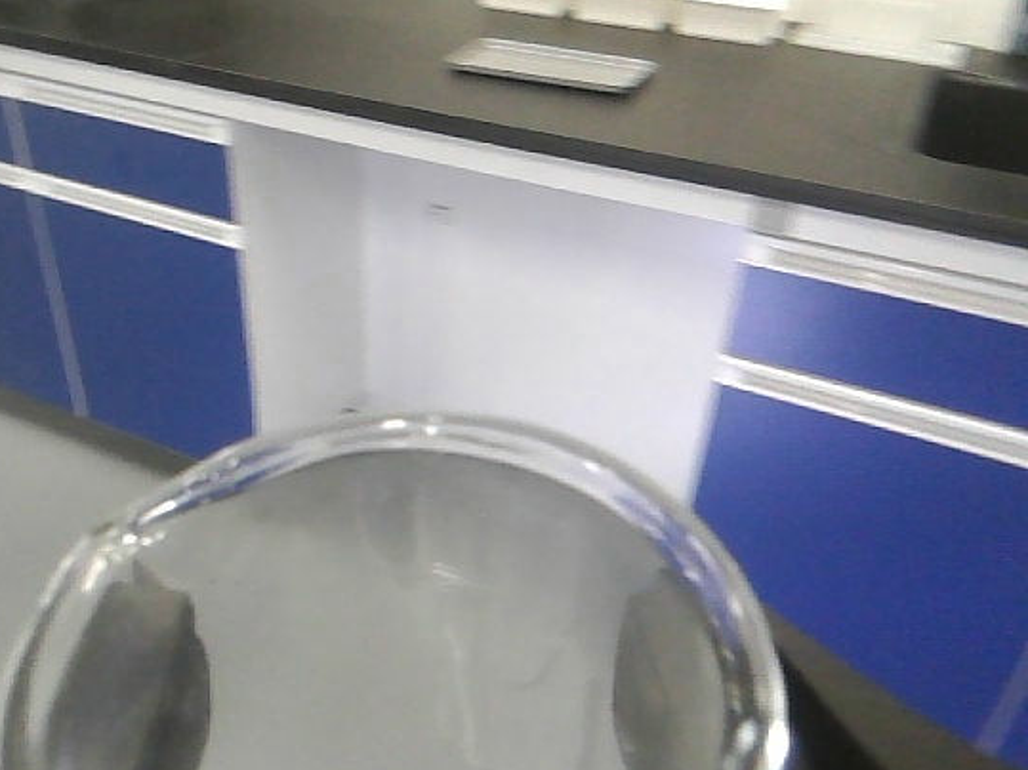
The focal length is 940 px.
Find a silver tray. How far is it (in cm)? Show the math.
Pixel: (563, 67)
Endpoints: (453, 51), (648, 79)
Size in the image = √((648 - 453)² + (79 - 51)²) = 197 px
Physical size ≈ 27.0 cm
Depth = focal length · physical size / size in the image = 940 · 27.0 / 197 = 128.8 cm
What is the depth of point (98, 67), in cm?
130.2
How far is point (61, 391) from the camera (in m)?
1.728
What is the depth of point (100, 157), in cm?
139.1
